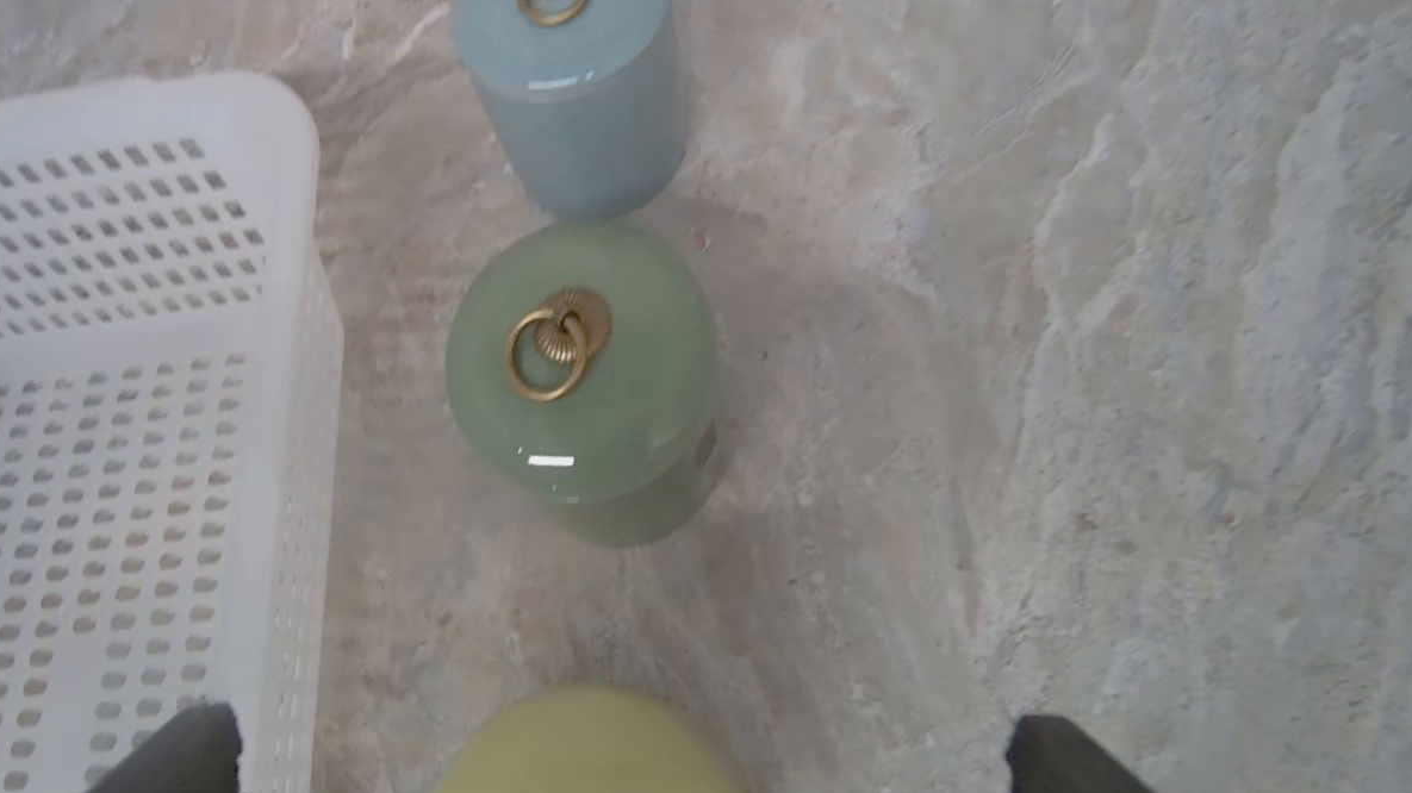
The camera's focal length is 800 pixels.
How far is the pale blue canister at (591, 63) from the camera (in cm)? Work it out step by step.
Real size ≈ 7.2 cm
Edge pixels: (472, 76), (677, 54)
Apparent size = sqrt((677 - 472)^2 + (76 - 54)^2) = 206 px
Distance from the camera = focal length * real size / apparent size = 800 * 7.2 / 206 = 28.0 cm
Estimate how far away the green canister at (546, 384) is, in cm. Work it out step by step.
Real size ≈ 7.7 cm
Edge pixels: (447, 384), (716, 384)
Apparent size = 716 - 447 = 269 px
Distance from the camera = focal length * real size / apparent size = 800 * 7.7 / 269 = 22.9 cm
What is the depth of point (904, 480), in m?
0.284
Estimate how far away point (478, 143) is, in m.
0.376
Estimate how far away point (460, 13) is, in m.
0.289
